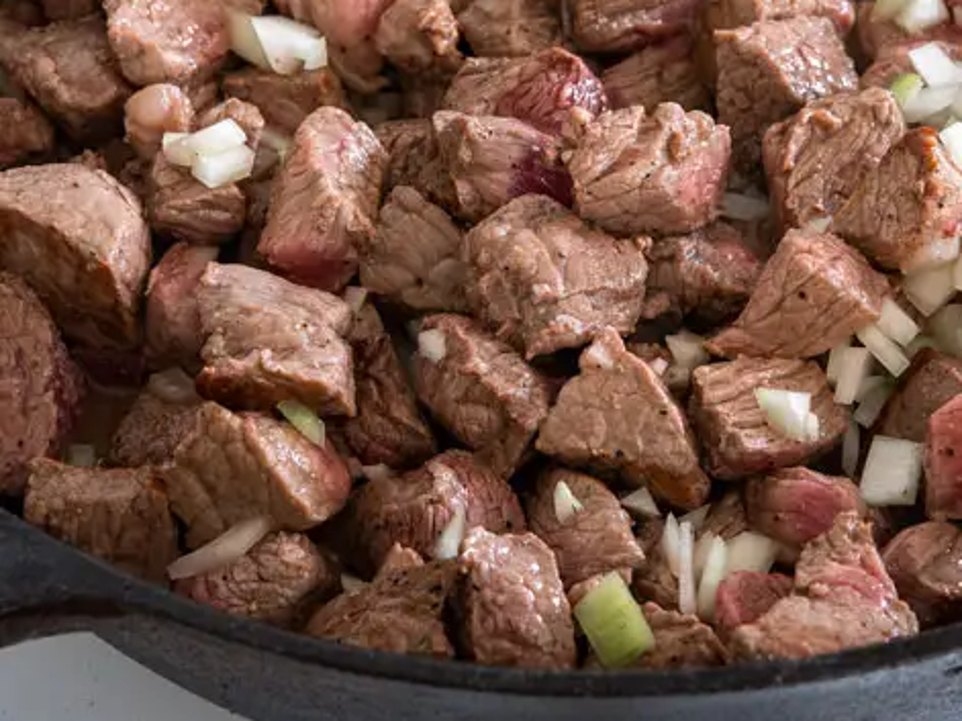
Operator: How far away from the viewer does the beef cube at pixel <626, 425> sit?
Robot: Close to 0.580 meters.
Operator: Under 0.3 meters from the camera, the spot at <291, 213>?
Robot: No.
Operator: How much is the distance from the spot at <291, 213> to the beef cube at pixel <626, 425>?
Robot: 0.076 meters
